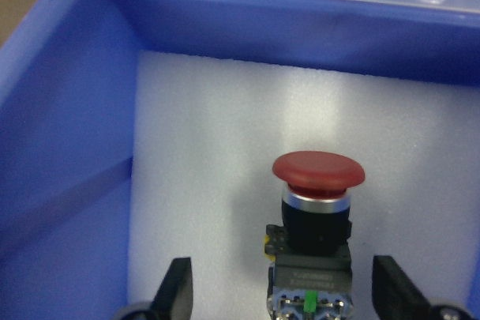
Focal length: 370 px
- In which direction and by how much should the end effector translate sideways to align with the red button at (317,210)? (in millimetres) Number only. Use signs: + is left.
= -14
